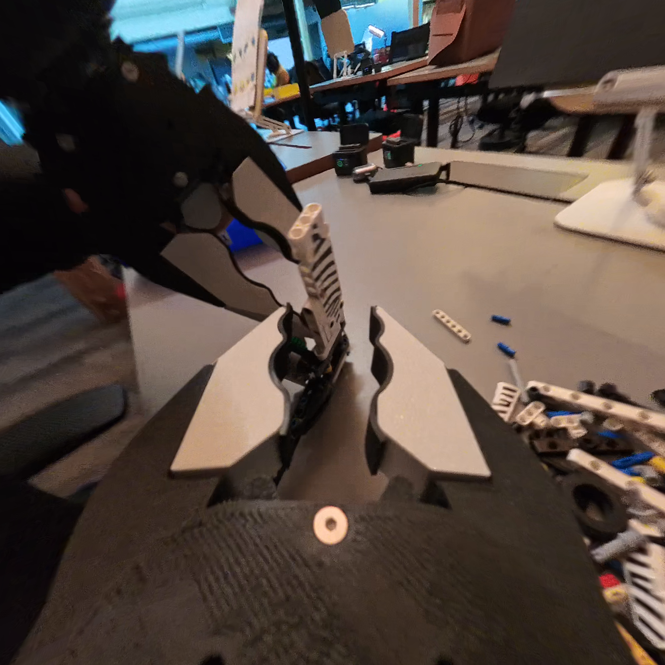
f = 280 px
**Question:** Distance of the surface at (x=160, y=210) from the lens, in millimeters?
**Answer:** It's about 134mm away.

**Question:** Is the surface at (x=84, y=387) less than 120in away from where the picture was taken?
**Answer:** Yes.

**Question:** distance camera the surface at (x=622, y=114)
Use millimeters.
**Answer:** Its depth is about 2545mm.

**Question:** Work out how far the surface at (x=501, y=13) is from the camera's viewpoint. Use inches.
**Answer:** About 63.0in.

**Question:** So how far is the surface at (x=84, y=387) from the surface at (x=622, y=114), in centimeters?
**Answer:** They're about 460.3cm apart.

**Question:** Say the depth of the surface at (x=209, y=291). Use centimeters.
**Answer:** 15.5cm.

